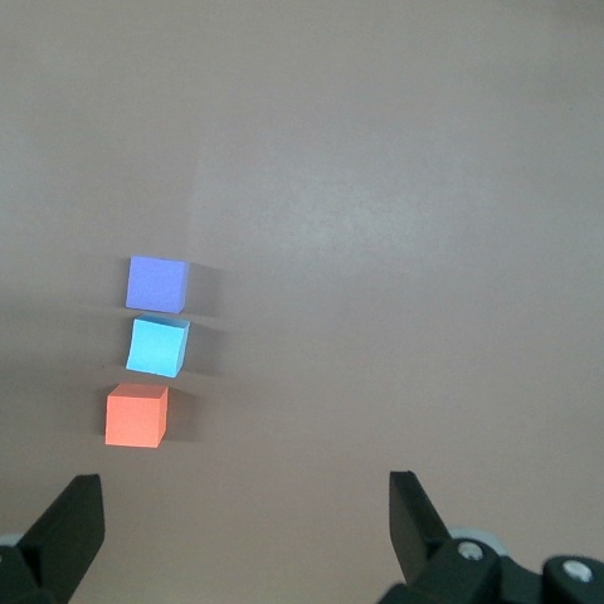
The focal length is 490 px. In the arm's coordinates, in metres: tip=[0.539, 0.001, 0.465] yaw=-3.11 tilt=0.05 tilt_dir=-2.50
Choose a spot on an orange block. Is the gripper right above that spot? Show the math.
Orange block: pixel (137, 405)
Going straight down, the gripper lands at: (253, 318)
Gap right in the picture: about -0.138 m
Gap up in the picture: about -0.095 m
Picture right, in the arm's axes = (cos(yaw), sin(yaw)) = (cos(-3.11), sin(-3.11)) = (-1.000, -0.032)
Picture up, in the arm's axes = (-sin(yaw), cos(yaw)) = (0.032, -1.000)
Move = gap right * picture right + gap up * picture up = -0.138 * (-1.000, -0.032) + (-0.095) * (0.032, -1.000) = (0.135, 0.099) m
New position = tip + move = (0.539, 0.001) + (0.135, 0.099) = (0.674, 0.100) m
Distance to move = sqrt(0.135^2 + 0.099^2) = 0.167 m
Lined up (within 0.02 m)? 0.167 >= 0.02, so no
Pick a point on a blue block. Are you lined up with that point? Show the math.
Blue block: pixel (159, 336)
Going straight down, the gripper lands at: (253, 318)
Gap right in the picture: about -0.109 m
Gap up in the picture: about -0.013 m
Picture right, in the arm's axes = (cos(yaw), sin(yaw)) = (cos(-3.11), sin(-3.11)) = (-1.000, -0.032)
Picture up, in the arm's axes = (-sin(yaw), cos(yaw)) = (0.032, -1.000)
Move = gap right * picture right + gap up * picture up = -0.109 * (-1.000, -0.032) + (-0.013) * (0.032, -1.000) = (0.109, 0.016) m
New position = tip + move = (0.539, 0.001) + (0.109, 0.016) = (0.648, 0.017) m
Distance to move = sqrt(0.109^2 + 0.016^2) = 0.110 m
Lined up (within 0.02 m)? 0.110 >= 0.02, so no
